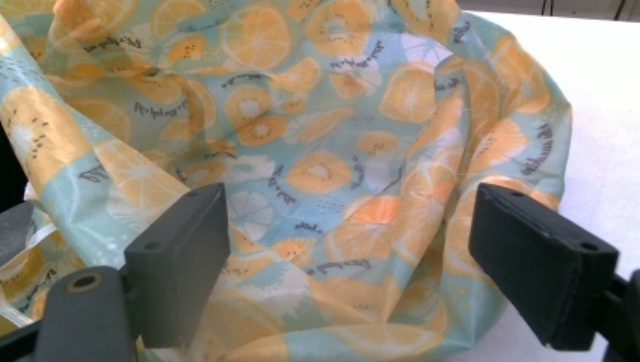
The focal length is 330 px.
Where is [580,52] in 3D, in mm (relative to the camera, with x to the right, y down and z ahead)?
(257, -127, 321)

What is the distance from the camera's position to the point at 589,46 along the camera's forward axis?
327 millimetres

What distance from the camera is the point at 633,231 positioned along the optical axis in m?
0.173

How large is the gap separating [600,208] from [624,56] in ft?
0.694

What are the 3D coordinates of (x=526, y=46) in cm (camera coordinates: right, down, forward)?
(22.1, -14.5, 34.9)

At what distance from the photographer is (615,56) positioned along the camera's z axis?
304mm

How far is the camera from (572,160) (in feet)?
0.710

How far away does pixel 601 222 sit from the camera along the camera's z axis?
179 millimetres

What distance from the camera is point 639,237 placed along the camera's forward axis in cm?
17.0

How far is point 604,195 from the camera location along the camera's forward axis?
0.192 m

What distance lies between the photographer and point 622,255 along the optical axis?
0.164 meters

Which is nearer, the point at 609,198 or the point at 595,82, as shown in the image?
the point at 609,198

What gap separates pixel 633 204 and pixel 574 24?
11.16 inches

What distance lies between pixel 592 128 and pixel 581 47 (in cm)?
14.8

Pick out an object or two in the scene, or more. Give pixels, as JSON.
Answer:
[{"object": "fabric bag", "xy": [302, 151]}]
